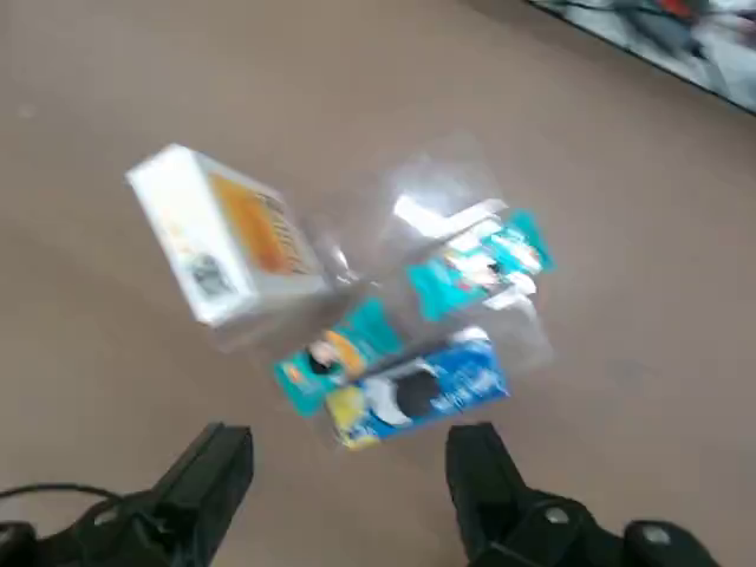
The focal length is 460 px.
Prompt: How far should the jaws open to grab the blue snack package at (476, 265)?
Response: 5.8 cm or so.

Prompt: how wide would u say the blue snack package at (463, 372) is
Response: It measures about 6.6 cm.

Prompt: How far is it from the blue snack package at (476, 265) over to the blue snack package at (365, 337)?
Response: Estimated: 12.0 cm.

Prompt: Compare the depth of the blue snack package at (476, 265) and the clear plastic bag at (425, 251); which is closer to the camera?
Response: the blue snack package

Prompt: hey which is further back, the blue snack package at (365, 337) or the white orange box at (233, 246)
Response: The blue snack package.

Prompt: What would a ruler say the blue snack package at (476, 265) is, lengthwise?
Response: I'd say 12.1 cm.

